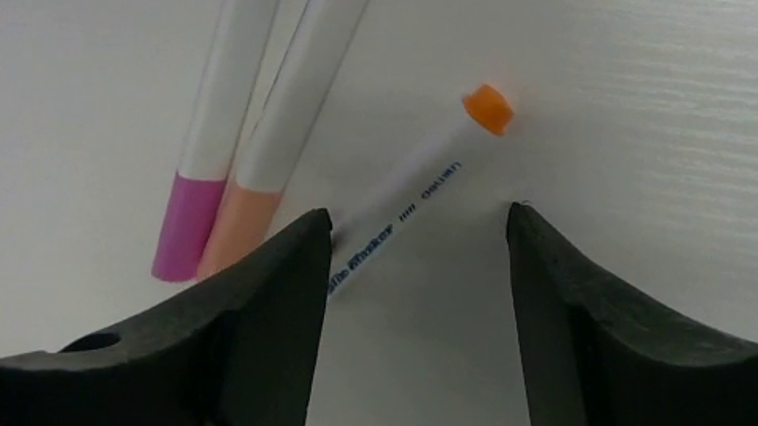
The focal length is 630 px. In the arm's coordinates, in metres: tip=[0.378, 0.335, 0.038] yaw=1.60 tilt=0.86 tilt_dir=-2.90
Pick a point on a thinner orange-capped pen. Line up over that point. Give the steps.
Thinner orange-capped pen: at (415, 182)
Spot straight below the gripper: (422, 220)
Error right in the picture ≈ -0.001 m
Error up in the picture ≈ 0.010 m
Picture right, in the arm's axes = (cos(yaw), sin(yaw)) = (cos(1.60), sin(1.60)) = (-0.029, 1.000)
Picture up, in the arm's axes = (-sin(yaw), cos(yaw)) = (-1.000, -0.029)
Move = error right * picture right + error up * picture up = -0.001 * (-0.029, 1.000) + 0.010 * (-1.000, -0.029) = (-0.010, -0.001) m
Goal = tip + move = (0.378, 0.335) + (-0.010, -0.001) = (0.368, 0.334) m
Length of the move = sqrt((-0.010)^2 + (-0.001)^2) = 0.010 m
Lined up to begin with (within 0.02 m)? 0.010 < 0.02, so yes
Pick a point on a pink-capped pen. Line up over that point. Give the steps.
Pink-capped pen: at (240, 58)
Spot straight below the gripper: (422, 220)
Error right in the picture ≈ -0.043 m
Error up in the picture ≈ 0.040 m
Picture right, in the arm's axes = (cos(yaw), sin(yaw)) = (cos(1.60), sin(1.60)) = (-0.029, 1.000)
Picture up, in the arm's axes = (-sin(yaw), cos(yaw)) = (-1.000, -0.029)
Move = error right * picture right + error up * picture up = -0.043 * (-0.029, 1.000) + 0.040 * (-1.000, -0.029) = (-0.039, -0.044) m
Goal = tip + move = (0.378, 0.335) + (-0.039, -0.044) = (0.339, 0.291) m
Length of the move = sqrt((-0.039)^2 + (-0.044)^2) = 0.059 m
Lined up to begin with (within 0.02 m)? 0.059 >= 0.02, so no
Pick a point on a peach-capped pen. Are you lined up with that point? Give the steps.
Peach-capped pen: at (320, 42)
Spot straight below the gripper: (422, 220)
Error right in the picture ≈ -0.021 m
Error up in the picture ≈ 0.043 m
Picture right, in the arm's axes = (cos(yaw), sin(yaw)) = (cos(1.60), sin(1.60)) = (-0.029, 1.000)
Picture up, in the arm's axes = (-sin(yaw), cos(yaw)) = (-1.000, -0.029)
Move = error right * picture right + error up * picture up = -0.021 * (-0.029, 1.000) + 0.043 * (-1.000, -0.029) = (-0.042, -0.022) m
Goal = tip + move = (0.378, 0.335) + (-0.042, -0.022) = (0.336, 0.313) m
Length of the move = sqrt((-0.042)^2 + (-0.022)^2) = 0.047 m
Lined up (within 0.02 m)? 0.047 >= 0.02, so no
